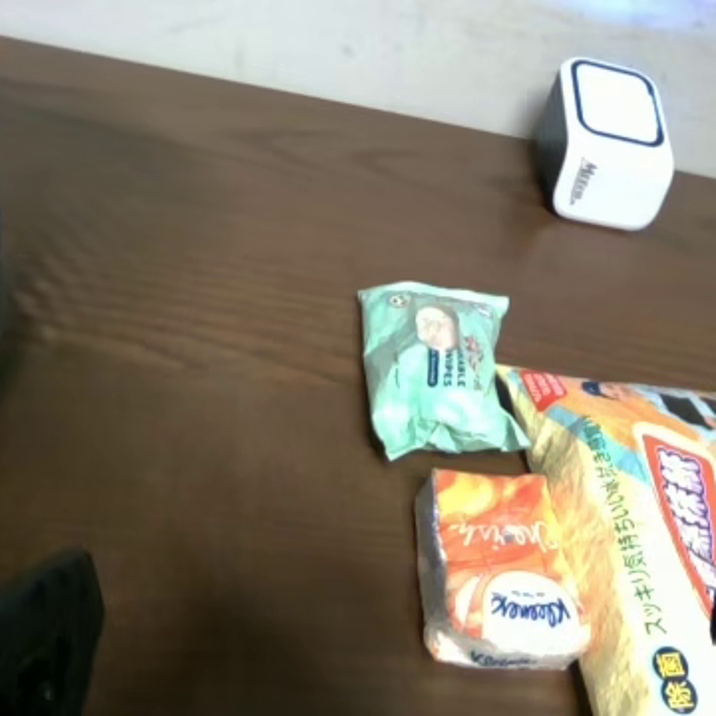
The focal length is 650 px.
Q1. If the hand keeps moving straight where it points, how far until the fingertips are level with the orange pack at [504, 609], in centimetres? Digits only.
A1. 9.4

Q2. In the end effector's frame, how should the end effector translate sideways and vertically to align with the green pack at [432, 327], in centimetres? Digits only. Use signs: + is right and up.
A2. 1.4, -5.3

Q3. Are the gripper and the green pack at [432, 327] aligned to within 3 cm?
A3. no

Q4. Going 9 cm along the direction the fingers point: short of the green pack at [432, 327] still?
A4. yes

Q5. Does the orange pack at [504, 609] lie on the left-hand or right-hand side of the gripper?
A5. right

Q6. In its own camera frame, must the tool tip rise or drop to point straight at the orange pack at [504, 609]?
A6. down

